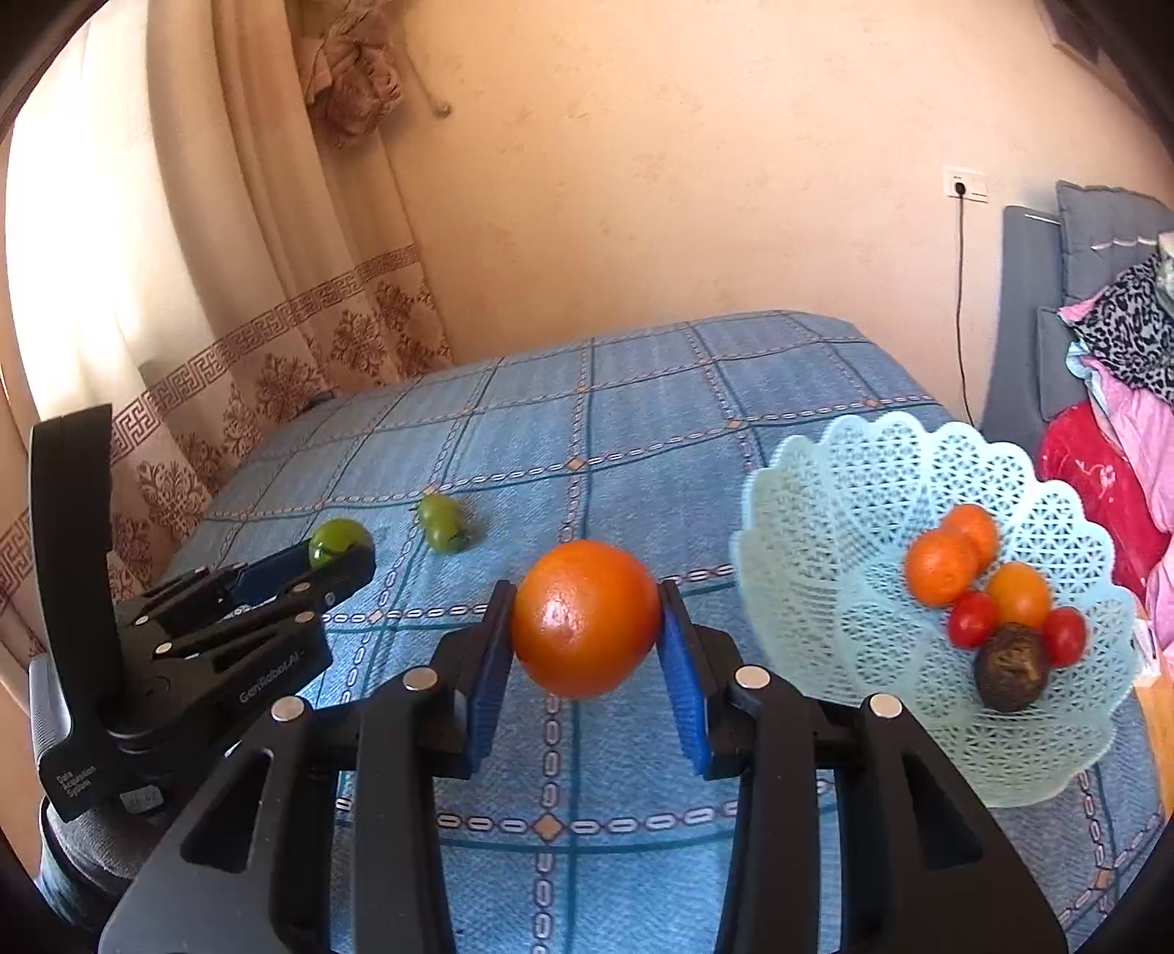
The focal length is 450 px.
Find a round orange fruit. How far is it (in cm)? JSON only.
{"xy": [588, 601], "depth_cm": 10.1}
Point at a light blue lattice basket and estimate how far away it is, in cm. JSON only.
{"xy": [833, 514], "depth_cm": 21.3}
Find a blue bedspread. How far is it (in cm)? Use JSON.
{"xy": [585, 839], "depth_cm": 14.2}
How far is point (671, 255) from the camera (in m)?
1.002
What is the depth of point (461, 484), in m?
0.362
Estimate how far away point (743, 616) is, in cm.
21.1
